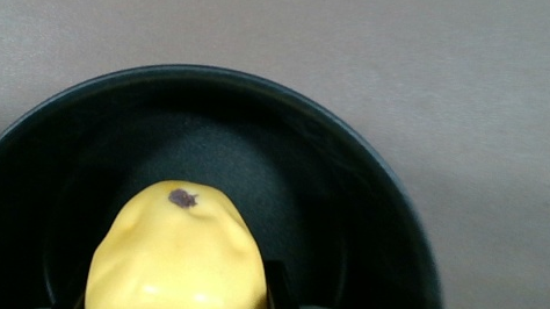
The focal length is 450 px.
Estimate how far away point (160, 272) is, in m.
0.124
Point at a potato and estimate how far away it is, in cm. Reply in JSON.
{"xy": [175, 292], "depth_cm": 12.2}
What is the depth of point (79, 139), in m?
0.205
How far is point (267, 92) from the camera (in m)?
0.131
